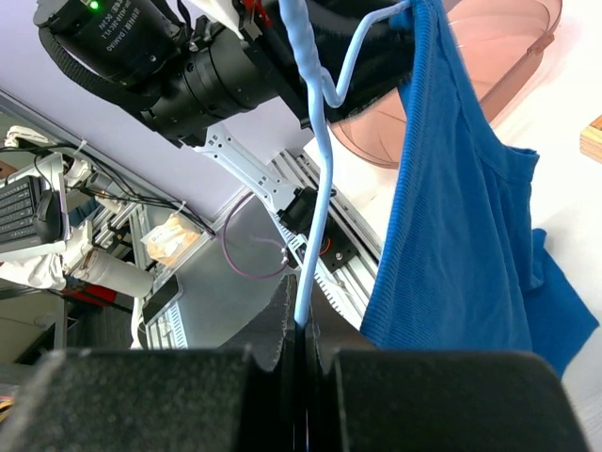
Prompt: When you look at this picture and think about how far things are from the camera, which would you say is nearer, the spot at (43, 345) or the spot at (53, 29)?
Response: The spot at (53, 29).

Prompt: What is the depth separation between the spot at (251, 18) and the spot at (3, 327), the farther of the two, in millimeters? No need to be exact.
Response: 2442 mm.

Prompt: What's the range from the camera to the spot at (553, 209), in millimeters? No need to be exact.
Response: 551 mm.

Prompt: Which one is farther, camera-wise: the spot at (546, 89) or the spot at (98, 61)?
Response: The spot at (546, 89).

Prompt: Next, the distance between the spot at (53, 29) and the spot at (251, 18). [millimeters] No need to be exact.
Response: 107 mm.

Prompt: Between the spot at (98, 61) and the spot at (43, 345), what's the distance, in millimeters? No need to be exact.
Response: 3393 mm.

